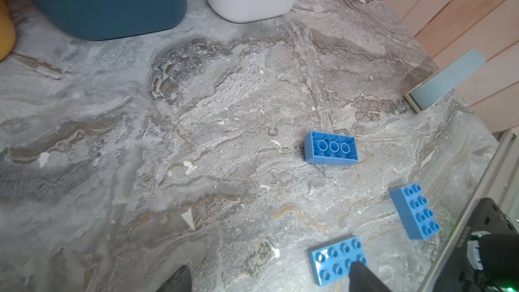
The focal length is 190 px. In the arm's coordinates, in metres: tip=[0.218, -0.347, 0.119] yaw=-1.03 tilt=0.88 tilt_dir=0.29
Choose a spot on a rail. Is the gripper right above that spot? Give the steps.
Rail: pixel (481, 194)
Where the gripper would land: (240, 257)
Offset right in the picture ~ 0.401 m
Offset up in the picture ~ 0.081 m
Picture right, in the arm's axes = (cos(yaw), sin(yaw)) = (cos(-1.03), sin(-1.03)) = (0.515, -0.857)
Picture up, in the arm's axes = (-sin(yaw), cos(yaw)) = (0.857, 0.515)
Move = offset right * picture right + offset up * picture up = 0.401 * (0.515, -0.857) + 0.081 * (0.857, 0.515) = (0.276, -0.302) m
Goal = tip + move = (0.218, -0.347) + (0.276, -0.302) = (0.494, -0.649) m
Distance to move = sqrt(0.276**2 + (-0.302)**2) = 0.409 m
Lined up (within 0.02 m)? 0.409 >= 0.02, so no
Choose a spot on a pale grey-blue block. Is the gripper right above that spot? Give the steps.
Pale grey-blue block: pixel (449, 78)
Where the gripper would land: (240, 257)
Offset right in the picture ~ 0.306 m
Offset up in the picture ~ 0.236 m
Picture right, in the arm's axes = (cos(yaw), sin(yaw)) = (cos(-1.03), sin(-1.03)) = (0.515, -0.857)
Picture up, in the arm's axes = (-sin(yaw), cos(yaw)) = (0.857, 0.515)
Move = offset right * picture right + offset up * picture up = 0.306 * (0.515, -0.857) + 0.236 * (0.857, 0.515) = (0.360, -0.141) m
Goal = tip + move = (0.218, -0.347) + (0.360, -0.141) = (0.578, -0.488) m
Distance to move = sqrt(0.360**2 + (-0.141)**2) = 0.387 m
Lined up (within 0.02 m)? 0.387 >= 0.02, so no
